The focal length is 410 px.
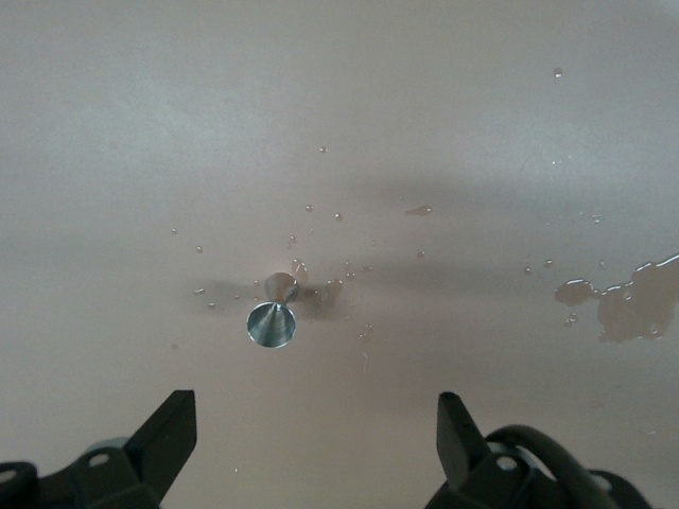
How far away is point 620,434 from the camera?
587 millimetres

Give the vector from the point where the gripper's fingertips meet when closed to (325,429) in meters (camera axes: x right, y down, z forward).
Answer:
(-0.014, 0.172, 0.396)

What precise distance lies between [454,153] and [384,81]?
0.115 meters

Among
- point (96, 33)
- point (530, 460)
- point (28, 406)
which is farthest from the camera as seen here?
point (28, 406)

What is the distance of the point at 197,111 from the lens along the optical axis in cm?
45.7

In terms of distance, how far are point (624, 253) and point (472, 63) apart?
1.015 feet

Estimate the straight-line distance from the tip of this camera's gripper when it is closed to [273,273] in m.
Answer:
0.351

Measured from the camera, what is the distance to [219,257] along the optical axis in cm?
49.6

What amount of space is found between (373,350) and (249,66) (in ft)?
1.215

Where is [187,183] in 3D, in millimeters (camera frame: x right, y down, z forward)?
(-180, -87, 475)

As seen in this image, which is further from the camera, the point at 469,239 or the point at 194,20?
the point at 469,239

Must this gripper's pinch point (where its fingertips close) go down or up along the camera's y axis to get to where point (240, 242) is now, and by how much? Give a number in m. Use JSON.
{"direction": "up", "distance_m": 0.082}

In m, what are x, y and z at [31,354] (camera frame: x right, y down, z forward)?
(-0.393, 0.121, 0.514)

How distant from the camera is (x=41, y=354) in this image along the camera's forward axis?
0.515m

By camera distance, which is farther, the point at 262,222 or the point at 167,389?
the point at 167,389

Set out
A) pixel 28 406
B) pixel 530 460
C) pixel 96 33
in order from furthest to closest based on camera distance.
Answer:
pixel 28 406 > pixel 96 33 > pixel 530 460

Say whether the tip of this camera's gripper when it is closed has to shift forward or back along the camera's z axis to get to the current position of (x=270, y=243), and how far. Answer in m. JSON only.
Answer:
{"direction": "forward", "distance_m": 0.331}

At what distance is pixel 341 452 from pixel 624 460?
0.418m

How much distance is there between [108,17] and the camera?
43.2 centimetres

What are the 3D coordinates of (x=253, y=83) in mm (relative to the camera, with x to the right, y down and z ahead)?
(-99, -194, 453)

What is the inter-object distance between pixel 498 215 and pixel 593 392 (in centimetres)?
29.6

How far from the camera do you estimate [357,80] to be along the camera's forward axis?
0.457 m

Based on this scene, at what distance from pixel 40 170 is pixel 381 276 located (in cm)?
41.3

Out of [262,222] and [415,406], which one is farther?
[415,406]

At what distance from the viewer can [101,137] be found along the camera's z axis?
459mm

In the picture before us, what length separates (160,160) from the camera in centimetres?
46.7

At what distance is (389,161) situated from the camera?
1.573ft
